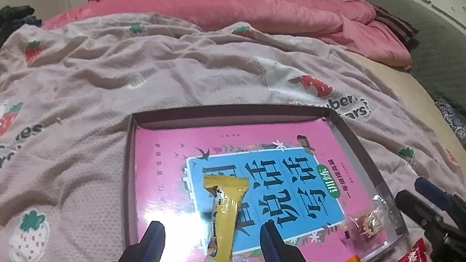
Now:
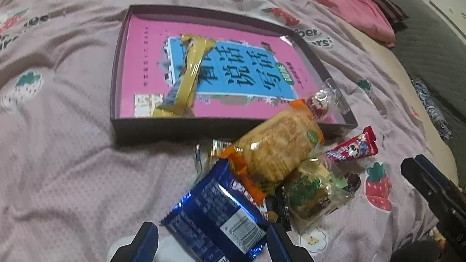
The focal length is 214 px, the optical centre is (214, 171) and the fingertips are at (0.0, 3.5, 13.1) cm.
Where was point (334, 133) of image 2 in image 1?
[385, 253]
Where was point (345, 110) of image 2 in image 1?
[396, 220]
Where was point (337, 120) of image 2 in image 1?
[389, 238]
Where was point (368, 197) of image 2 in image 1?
out of view
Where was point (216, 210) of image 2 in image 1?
out of view
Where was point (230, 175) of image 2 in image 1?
out of view
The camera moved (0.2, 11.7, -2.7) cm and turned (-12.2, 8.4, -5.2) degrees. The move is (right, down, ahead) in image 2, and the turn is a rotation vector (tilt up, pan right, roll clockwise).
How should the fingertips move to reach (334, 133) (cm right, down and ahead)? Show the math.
Match in image 1: (385, 253)
Lens distortion: too large to triangulate
Estimated depth: about 24.6 cm
Right of the camera: about 15.8 cm
Down from the camera: about -4.9 cm
From the fingertips = (right, down, depth) - fingertips = (15.8, -4.9, 24.6) - (0.0, 3.5, 13.1) = (15.8, -8.4, 11.5) cm
Between the fingers? no
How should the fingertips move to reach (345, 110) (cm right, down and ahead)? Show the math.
Match in image 1: (396, 220)
Lens distortion: too large to triangulate
Estimated depth: about 26.2 cm
Right of the camera: about 19.1 cm
Down from the camera: about -8.8 cm
From the fingertips = (right, down, depth) - fingertips = (19.1, -8.8, 26.2) - (0.0, 3.5, 13.1) = (19.1, -12.3, 13.1) cm
Between the fingers? no
